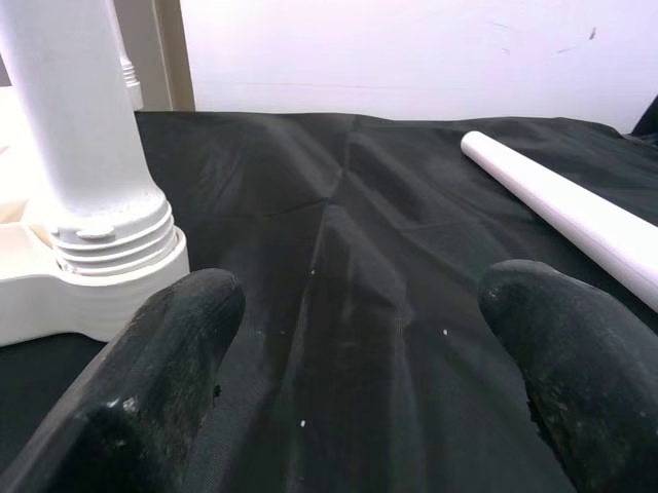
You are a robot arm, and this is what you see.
Question: For the spot at pixel 578,190 and the spot at pixel 341,308, whose distance to the camera is larger?
Answer: The spot at pixel 578,190

Question: What's the distance to the spot at pixel 124,187 from the camera position? A rough figure will do.
Answer: 6in

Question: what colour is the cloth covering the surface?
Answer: the cloth is black.

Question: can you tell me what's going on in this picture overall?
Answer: two dark gripper fingers reach in from the bottom over a wrinkled black cloth with a few pale specks on it. on the left a white upright post with a ribbed collar sits in a white base, and on the right a smooth white rod lies on the cloth. behind it all is a pale, slightly marked wall or panel.

Question: Please tell me the depth of the spot at pixel 66,325 as seen from the camera. A rough figure will do.
Answer: 7in

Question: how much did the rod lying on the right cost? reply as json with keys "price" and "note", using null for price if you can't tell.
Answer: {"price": null, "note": "can't tell the price from the photo"}

Question: Is distance camera to the loose leg near 565,211 smaller than 5in?
Answer: No

